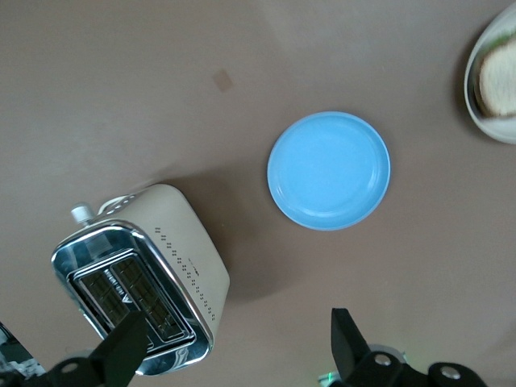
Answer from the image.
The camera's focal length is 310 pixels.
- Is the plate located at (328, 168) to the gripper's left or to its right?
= right
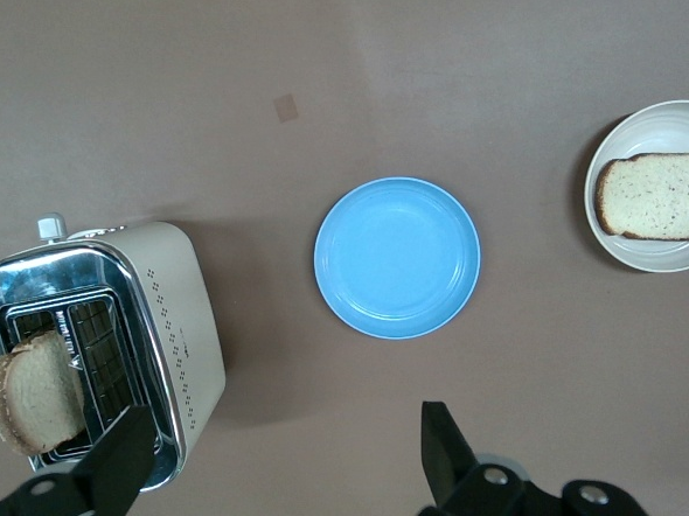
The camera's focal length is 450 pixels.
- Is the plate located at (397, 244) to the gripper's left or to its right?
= right
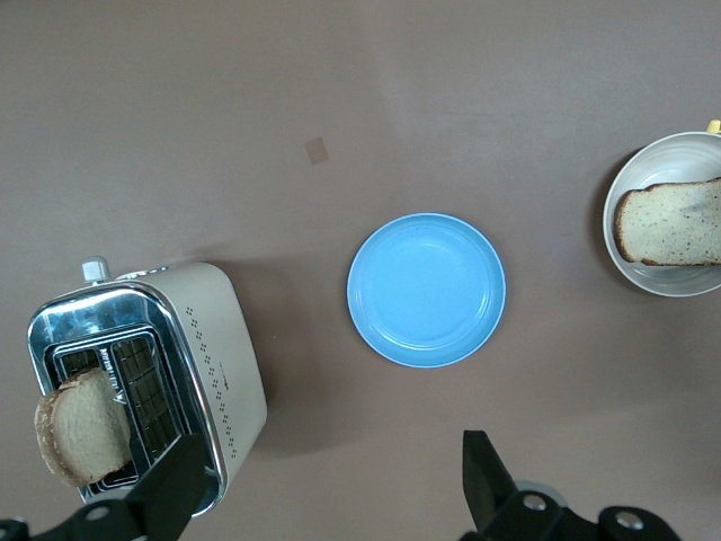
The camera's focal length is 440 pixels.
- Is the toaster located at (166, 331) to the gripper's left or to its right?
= left
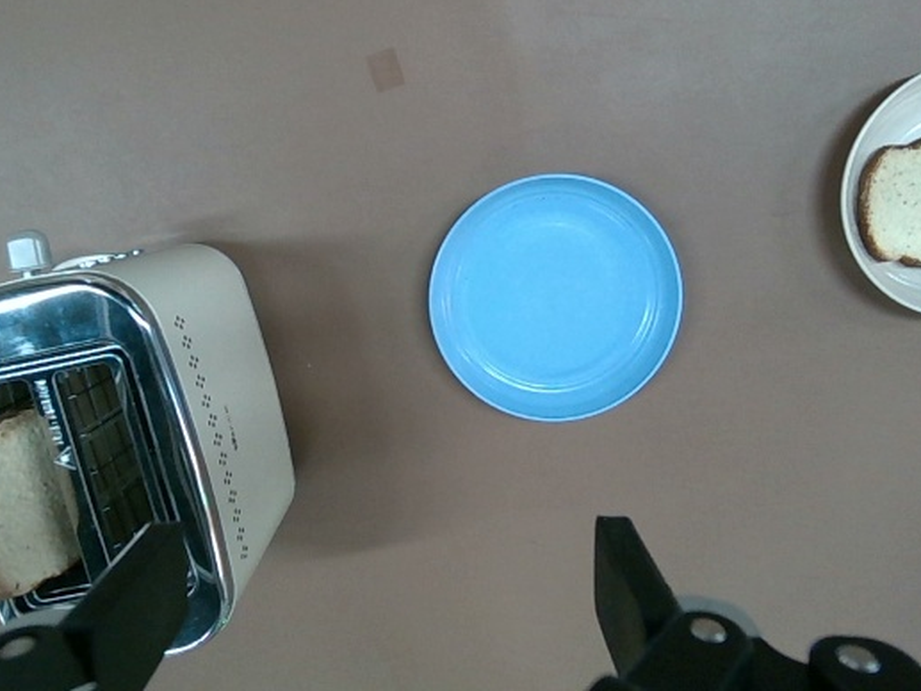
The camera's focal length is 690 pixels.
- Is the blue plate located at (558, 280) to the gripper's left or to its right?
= right
